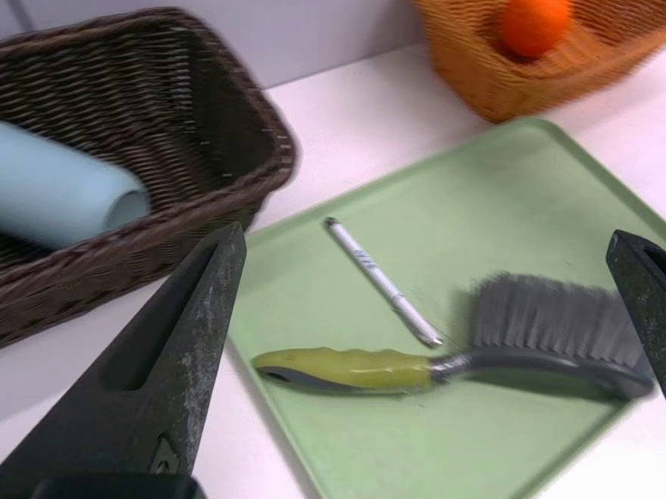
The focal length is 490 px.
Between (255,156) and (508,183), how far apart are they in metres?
0.239

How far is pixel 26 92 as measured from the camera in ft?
1.249

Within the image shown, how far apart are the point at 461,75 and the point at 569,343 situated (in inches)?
11.84

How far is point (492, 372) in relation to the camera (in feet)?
1.055

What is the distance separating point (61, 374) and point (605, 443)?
372 mm

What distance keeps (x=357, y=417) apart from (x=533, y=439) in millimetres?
121

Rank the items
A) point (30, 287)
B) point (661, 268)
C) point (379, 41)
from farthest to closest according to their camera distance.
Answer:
point (379, 41), point (30, 287), point (661, 268)

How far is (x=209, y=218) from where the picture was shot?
0.306 meters

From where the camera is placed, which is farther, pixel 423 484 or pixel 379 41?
pixel 379 41

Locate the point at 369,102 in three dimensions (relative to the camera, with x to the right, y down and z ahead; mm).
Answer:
(39, -153, 510)

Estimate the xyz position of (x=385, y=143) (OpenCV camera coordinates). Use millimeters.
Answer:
(53, -104, 477)

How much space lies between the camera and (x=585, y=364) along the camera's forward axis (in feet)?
0.991

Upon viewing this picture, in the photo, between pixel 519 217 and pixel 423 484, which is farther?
pixel 519 217

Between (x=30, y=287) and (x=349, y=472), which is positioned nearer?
(x=30, y=287)

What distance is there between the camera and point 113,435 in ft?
0.226

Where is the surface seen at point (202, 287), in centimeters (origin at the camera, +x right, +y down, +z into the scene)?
(-2.5, 0.7, 9.9)

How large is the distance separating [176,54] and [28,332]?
0.770ft

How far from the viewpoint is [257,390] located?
33.7 cm

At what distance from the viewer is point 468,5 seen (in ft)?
1.766

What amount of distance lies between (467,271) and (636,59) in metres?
0.307

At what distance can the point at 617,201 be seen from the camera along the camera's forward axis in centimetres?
44.2

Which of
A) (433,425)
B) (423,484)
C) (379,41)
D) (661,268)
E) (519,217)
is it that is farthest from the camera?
(379,41)

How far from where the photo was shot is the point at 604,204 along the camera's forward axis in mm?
439
